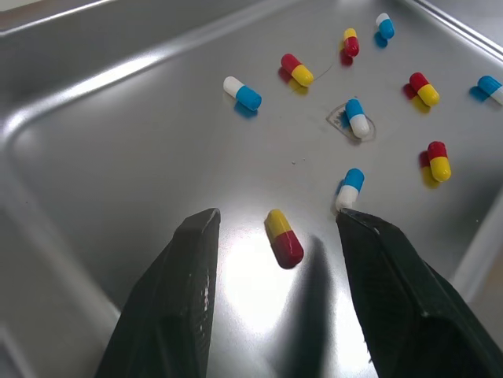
Prompt: The red-yellow capsule at column 283, row 237 — real length, in m? Number only.
Response: 0.021

Prompt: What's the camera depth reading for the red-yellow capsule at column 283, row 237, in m? Number only.
Response: 0.110

